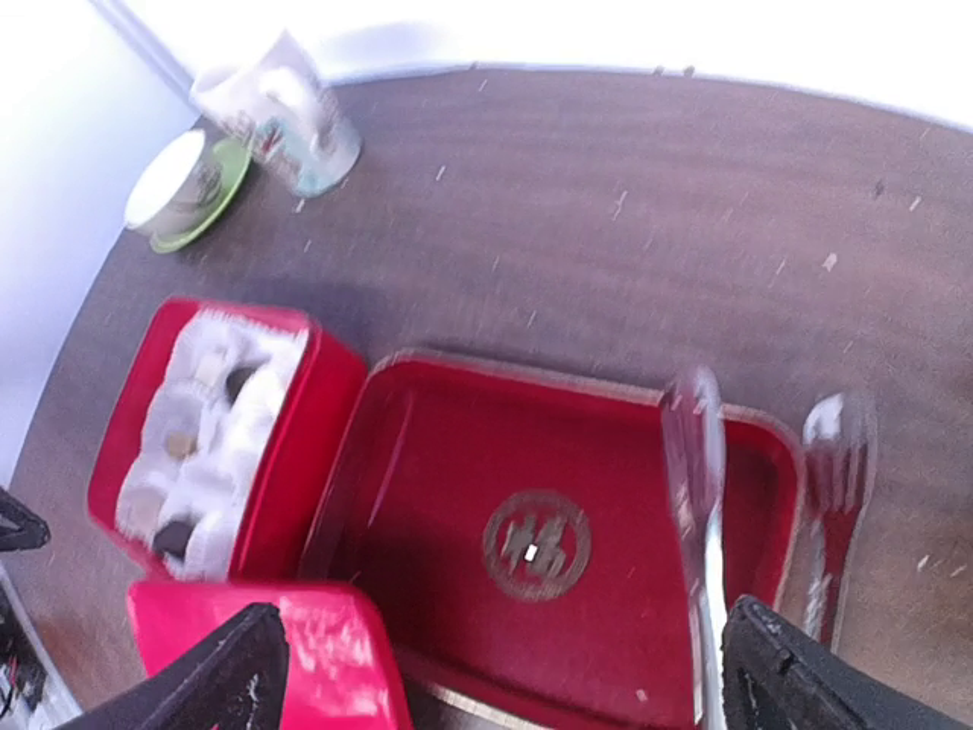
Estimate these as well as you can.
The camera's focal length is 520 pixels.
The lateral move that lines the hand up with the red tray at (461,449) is 2.0cm to the left.
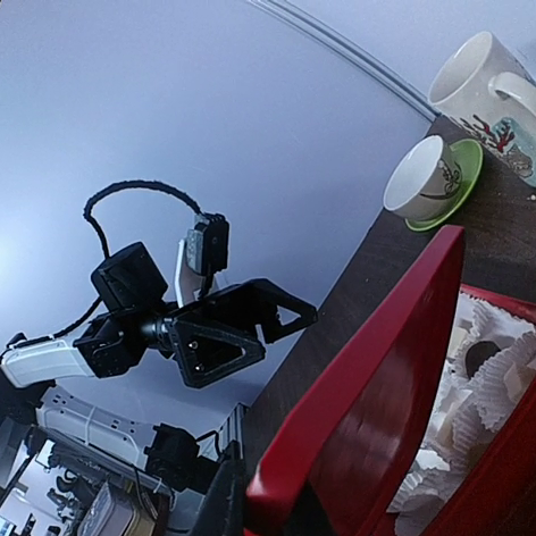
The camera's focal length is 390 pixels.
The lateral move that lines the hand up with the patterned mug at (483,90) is 18.1cm to the right.
